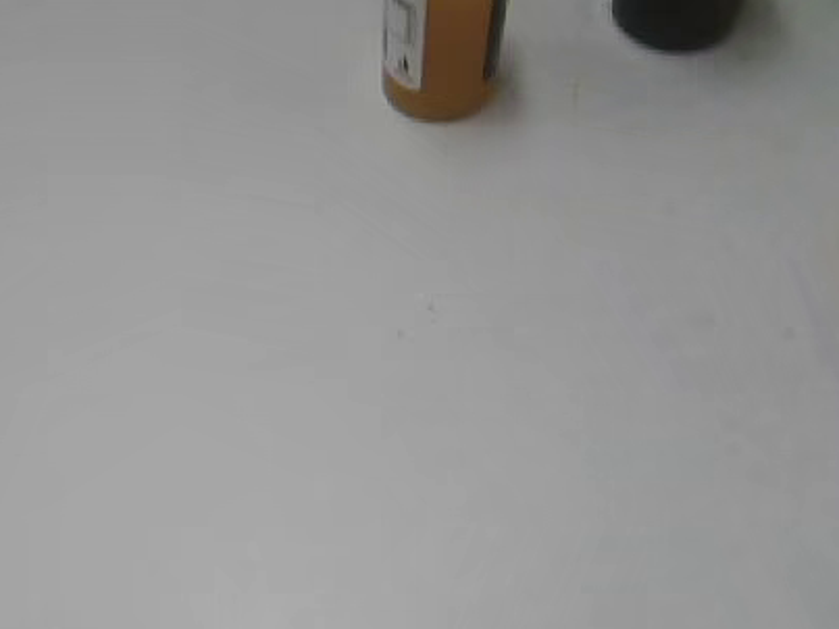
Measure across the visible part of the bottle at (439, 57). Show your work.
Real span ≈ 4.7 cm
Edge pixels: (384, 57), (498, 57)
Span in the image = 498 - 384 = 114 px
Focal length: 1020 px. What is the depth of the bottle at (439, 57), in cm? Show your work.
Depth = focal length × real span / span in the image = 1020 × 4.7 / 114 = 42.1 cm
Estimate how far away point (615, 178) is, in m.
0.421
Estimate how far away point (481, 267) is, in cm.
40.0
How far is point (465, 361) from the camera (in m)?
0.378
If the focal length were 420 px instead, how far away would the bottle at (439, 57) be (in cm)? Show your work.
Depth = focal length × real span / span in the image = 420 × 4.7 / 114 = 17.3 cm
